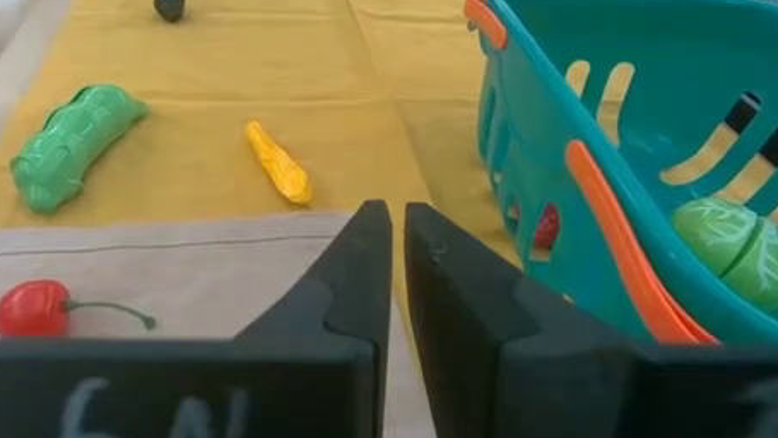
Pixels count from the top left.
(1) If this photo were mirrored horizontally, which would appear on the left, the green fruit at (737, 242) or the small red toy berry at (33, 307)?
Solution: the green fruit
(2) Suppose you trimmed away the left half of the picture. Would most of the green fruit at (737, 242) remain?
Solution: yes
